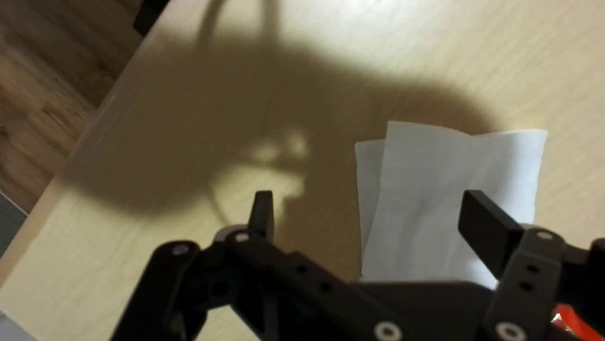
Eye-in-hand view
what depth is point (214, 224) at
about 337 millimeters
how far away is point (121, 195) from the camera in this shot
about 347 millimeters
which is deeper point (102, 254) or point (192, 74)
point (102, 254)
